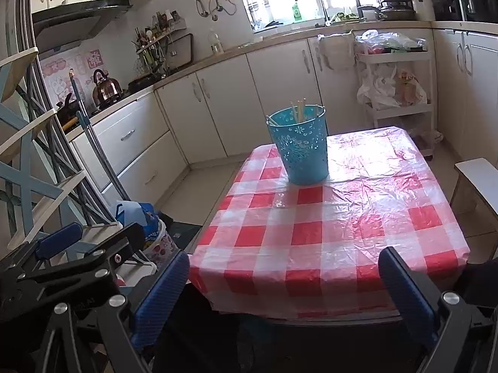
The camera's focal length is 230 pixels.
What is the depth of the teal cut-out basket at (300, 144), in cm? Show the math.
Real size ~ 10.7 cm
Opposite edges: (277, 147), (326, 143)
Size in pixels = sqrt((326 - 277)**2 + (147 - 143)**2) = 49 px
Depth = focal length * real size / size in pixels = 230 * 10.7 / 49 = 50.2 cm
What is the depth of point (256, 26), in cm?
154.7
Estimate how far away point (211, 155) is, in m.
1.684
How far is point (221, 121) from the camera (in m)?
1.500
